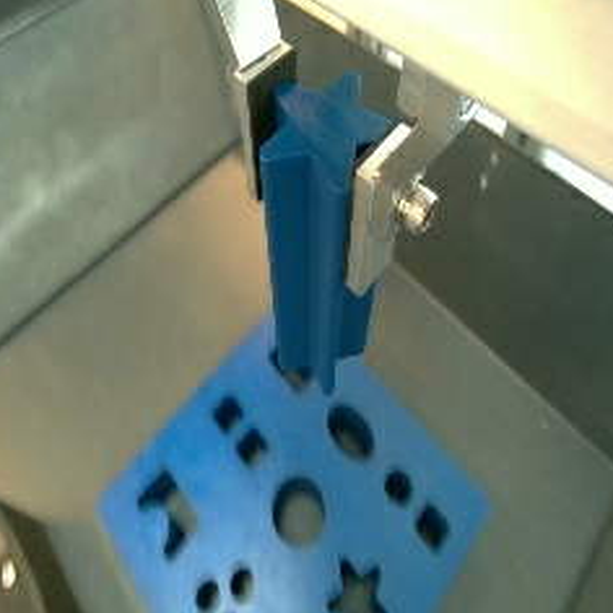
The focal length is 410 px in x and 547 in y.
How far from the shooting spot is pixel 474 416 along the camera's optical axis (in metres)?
0.409

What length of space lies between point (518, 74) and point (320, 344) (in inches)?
4.30

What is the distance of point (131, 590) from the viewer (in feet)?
1.141

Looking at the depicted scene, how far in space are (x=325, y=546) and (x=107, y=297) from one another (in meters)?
0.332

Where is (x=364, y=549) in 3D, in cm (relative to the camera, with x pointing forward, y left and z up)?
(31.4, -4.5, -14.1)

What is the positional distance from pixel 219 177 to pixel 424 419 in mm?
352

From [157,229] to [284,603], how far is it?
0.368m

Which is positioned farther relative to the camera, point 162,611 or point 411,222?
point 162,611

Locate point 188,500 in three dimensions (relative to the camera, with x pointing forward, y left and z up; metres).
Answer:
(0.330, 0.097, -0.120)

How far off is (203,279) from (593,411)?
1.358 feet

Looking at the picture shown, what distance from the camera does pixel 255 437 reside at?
36.6 cm

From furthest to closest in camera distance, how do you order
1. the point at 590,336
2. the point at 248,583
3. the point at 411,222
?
the point at 590,336 → the point at 248,583 → the point at 411,222

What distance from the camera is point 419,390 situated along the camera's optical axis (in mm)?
422

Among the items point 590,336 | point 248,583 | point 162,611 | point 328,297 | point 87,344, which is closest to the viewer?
point 328,297

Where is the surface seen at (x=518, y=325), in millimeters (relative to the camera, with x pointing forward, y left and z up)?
(401, -207, -14)

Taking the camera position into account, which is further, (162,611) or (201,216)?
(201,216)

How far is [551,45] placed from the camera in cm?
6.3

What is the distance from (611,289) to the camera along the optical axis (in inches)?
12.78

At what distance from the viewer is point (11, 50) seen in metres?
0.418

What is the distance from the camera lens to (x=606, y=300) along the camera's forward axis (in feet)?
1.084

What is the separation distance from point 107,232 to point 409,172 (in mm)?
484

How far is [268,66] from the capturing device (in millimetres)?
126

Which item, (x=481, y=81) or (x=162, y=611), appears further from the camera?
(x=162, y=611)
